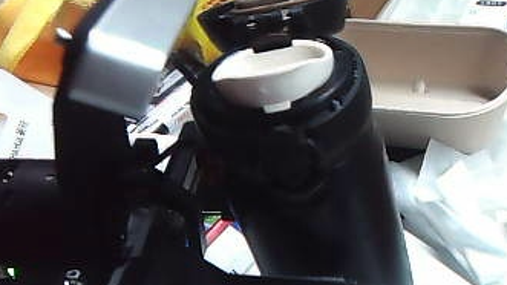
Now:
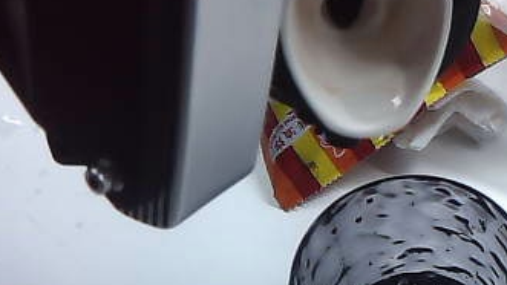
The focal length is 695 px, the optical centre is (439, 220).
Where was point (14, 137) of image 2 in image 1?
out of view
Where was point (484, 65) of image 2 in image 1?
out of view
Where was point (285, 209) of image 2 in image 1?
out of view
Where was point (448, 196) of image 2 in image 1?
out of view
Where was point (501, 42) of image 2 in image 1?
out of view
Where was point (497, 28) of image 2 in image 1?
out of view
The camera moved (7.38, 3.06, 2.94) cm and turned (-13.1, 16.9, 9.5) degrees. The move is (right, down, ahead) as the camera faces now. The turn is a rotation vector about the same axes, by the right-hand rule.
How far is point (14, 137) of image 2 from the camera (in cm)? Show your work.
Same point in image 1: out of view, so can't triangulate
Estimated depth ≈ 35.9 cm
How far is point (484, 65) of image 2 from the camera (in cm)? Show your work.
Same point in image 1: out of view, so can't triangulate
Estimated depth ≈ 32.4 cm
